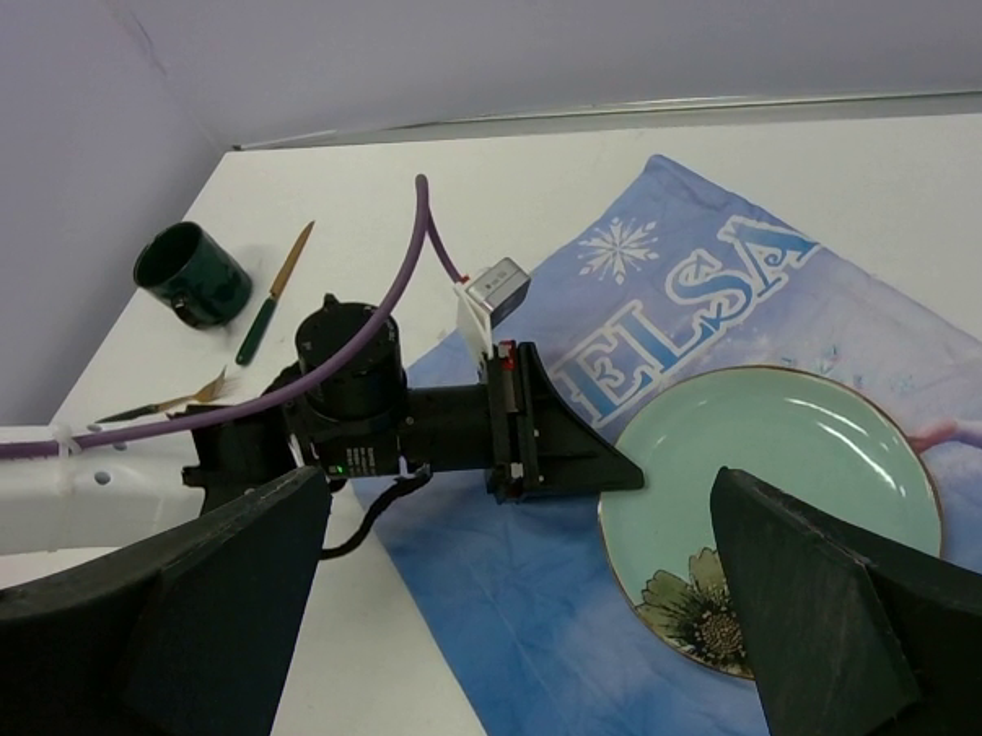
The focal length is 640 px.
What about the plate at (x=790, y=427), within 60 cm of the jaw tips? yes
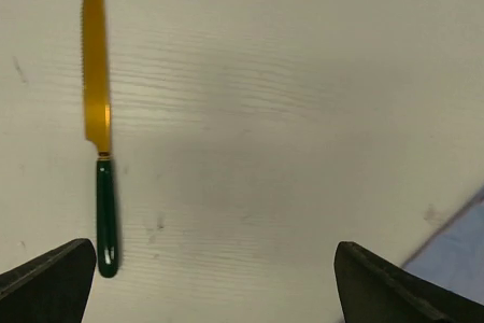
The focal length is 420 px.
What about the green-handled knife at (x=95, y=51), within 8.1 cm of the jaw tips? no
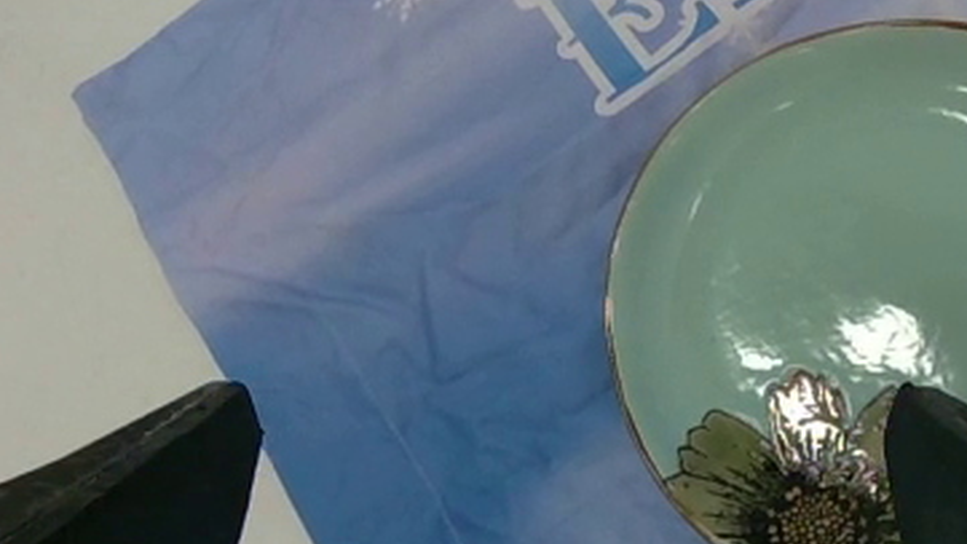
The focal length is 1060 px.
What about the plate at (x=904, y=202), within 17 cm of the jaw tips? no
